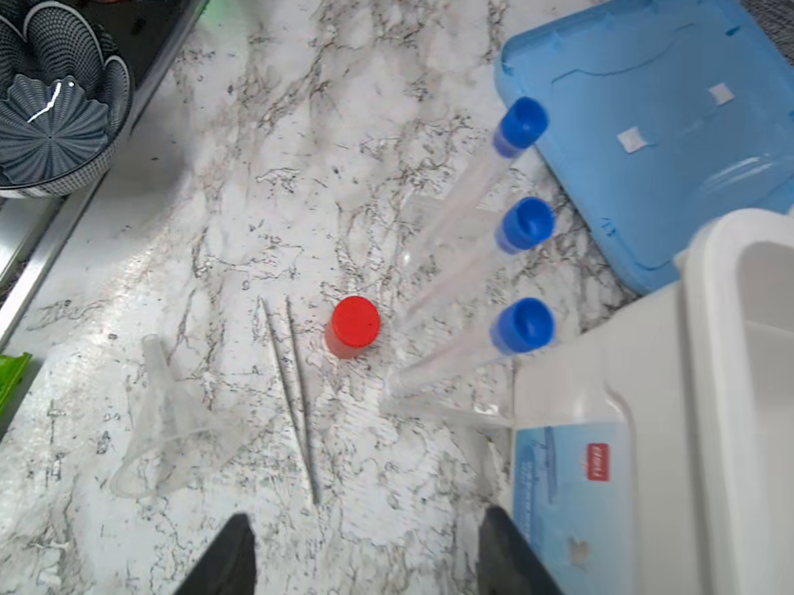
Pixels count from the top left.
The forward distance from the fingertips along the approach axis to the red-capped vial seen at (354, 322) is 164 mm.
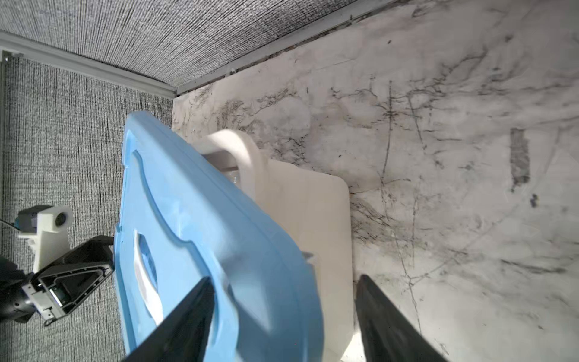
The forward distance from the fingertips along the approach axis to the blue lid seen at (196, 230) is 23 mm.
